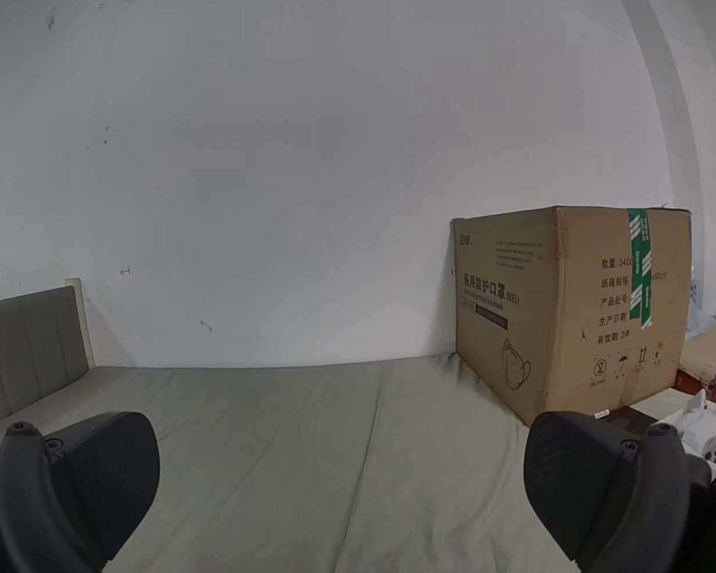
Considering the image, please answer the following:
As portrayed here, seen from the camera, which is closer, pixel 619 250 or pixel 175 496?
pixel 175 496

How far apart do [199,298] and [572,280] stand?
114.9cm

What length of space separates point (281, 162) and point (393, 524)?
1081 mm

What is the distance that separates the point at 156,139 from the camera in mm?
1012

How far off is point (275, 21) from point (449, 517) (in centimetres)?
158.0

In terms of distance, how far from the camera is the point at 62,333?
0.910m

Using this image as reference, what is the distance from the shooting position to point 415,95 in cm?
107.4

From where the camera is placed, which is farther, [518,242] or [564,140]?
[564,140]

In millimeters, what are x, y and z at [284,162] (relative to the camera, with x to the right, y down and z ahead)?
(-256, -431, 1074)

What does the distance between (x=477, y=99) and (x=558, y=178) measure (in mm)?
471

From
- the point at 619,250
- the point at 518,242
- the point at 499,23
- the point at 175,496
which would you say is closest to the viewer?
the point at 175,496

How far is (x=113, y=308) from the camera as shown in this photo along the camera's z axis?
1087mm

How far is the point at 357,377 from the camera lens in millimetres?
1035

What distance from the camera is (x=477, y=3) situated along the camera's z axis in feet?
3.355

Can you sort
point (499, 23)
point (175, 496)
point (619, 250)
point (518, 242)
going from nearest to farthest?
point (175, 496), point (619, 250), point (518, 242), point (499, 23)

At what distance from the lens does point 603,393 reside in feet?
2.024

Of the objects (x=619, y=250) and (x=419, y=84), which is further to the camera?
(x=419, y=84)

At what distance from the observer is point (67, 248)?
1029 millimetres

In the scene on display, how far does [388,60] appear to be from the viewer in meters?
1.045

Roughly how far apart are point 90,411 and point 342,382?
794mm

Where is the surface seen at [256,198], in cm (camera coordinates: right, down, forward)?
(-35.6, -30.5, 108.4)

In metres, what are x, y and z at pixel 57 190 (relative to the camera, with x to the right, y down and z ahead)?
(-1.314, -0.397, 0.986)

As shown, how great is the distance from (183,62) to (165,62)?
84mm
